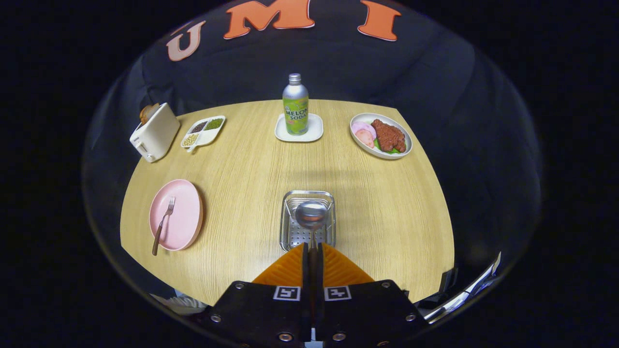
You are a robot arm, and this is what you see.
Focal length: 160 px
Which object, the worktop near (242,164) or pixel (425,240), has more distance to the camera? The worktop near (242,164).
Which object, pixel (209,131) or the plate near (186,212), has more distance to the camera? Pixel (209,131).
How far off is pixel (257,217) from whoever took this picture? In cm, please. 30 cm.
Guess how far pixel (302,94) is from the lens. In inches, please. 12 in.
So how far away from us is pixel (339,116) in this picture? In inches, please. 19 in.
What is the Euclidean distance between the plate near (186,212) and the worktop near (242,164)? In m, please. 0.21 m.
